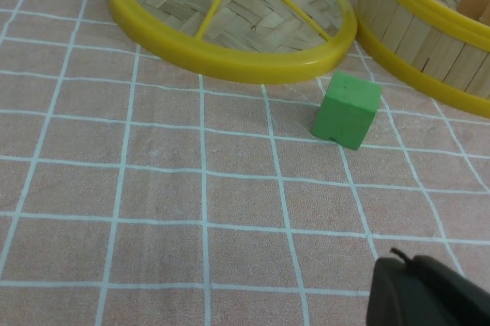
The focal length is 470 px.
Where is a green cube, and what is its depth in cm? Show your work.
Pixel: (351, 100)
Endpoints: (336, 141), (360, 78)
Apparent size = sqrt((360 - 336)^2 + (141 - 78)^2) = 67 px
True size: about 4.5 cm
Depth = focal length * true size / apparent size = 470 * 4.5 / 67 = 31.6 cm
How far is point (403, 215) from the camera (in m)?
0.285
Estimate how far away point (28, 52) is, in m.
0.329
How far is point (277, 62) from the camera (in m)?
0.351
